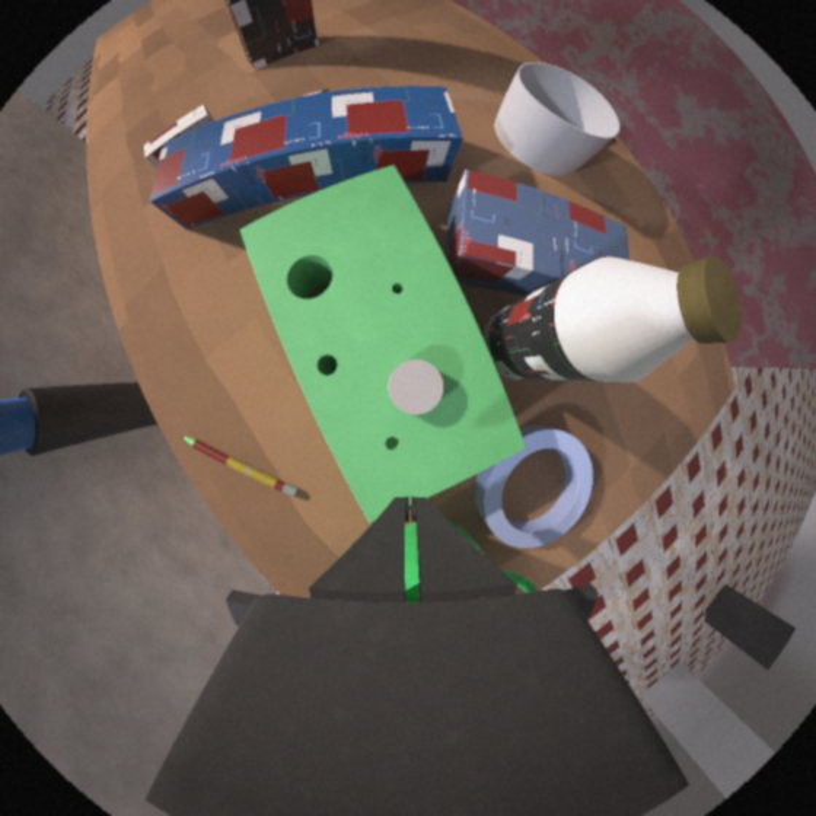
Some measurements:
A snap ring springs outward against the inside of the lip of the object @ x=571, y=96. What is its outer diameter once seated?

10.6 cm

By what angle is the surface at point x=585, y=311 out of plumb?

24°

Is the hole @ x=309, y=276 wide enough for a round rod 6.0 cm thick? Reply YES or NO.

NO

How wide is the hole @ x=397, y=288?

0.7 cm

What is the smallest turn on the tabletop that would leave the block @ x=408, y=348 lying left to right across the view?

66°

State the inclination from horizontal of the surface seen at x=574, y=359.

90°

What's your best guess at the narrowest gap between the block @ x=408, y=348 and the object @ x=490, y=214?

1.1 cm

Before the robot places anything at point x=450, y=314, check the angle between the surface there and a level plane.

0°

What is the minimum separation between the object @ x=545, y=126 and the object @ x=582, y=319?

15.8 cm

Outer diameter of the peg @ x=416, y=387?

3.0 cm

